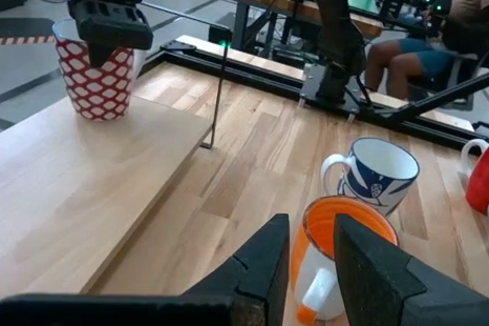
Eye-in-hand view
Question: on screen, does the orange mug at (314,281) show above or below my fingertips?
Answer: The orange mug at (314,281) appears below the fingertips in the picture.

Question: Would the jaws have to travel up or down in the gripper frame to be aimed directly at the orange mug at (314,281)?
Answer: It's down in the gripper's frame.

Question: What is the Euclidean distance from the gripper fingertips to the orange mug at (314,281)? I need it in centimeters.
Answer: Around 17.5 centimeters to the orange mug at (314,281).

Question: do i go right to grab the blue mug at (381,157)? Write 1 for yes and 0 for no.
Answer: 1

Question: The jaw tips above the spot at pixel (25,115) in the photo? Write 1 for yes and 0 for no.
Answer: 0.

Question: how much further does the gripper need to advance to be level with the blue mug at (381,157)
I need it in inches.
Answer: Approx. 12.3 inches.

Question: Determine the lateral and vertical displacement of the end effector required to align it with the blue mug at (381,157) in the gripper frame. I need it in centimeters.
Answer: You'd move 11.0 centimeters right and 7.5 centimeters down.

